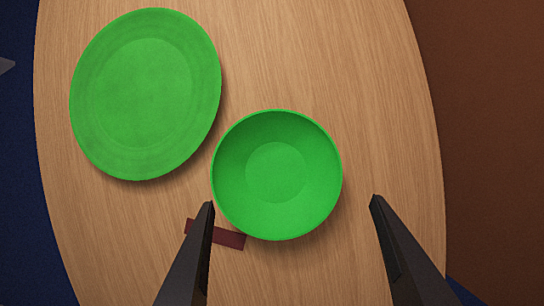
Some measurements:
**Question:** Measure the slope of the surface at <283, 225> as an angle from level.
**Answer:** 46°

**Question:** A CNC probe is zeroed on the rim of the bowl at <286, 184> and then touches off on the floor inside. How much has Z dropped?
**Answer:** 36 mm

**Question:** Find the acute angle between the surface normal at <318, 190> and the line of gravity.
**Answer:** 40°

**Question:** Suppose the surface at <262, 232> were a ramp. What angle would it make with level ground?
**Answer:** 60°

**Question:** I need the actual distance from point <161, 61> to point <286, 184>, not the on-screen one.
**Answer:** 241 mm

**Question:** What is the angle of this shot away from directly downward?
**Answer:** 2°

